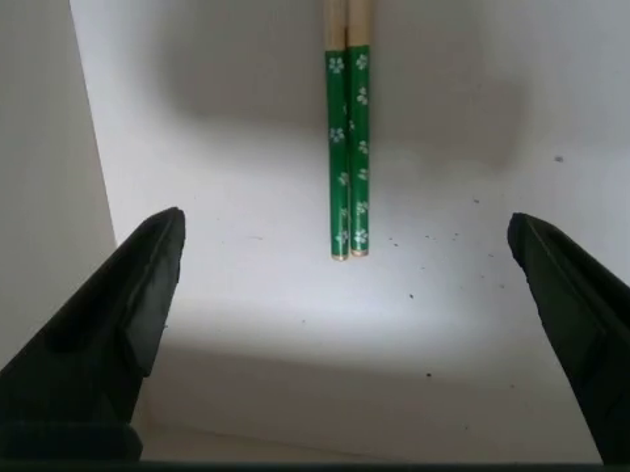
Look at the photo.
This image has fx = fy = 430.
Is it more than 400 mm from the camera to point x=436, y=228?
No.
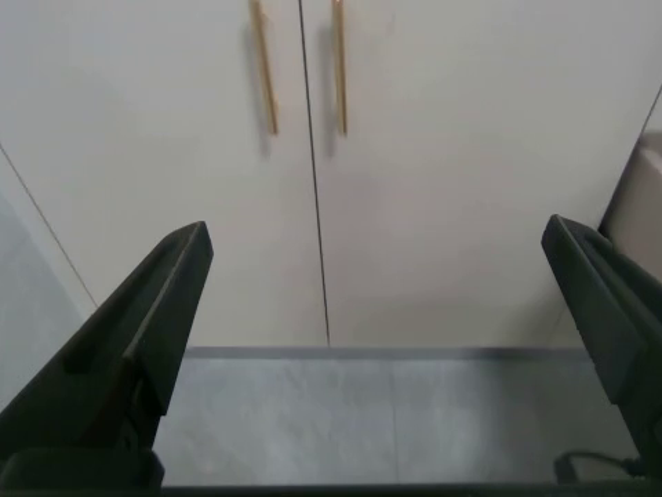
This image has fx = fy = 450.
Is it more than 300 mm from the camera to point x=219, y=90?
Yes.
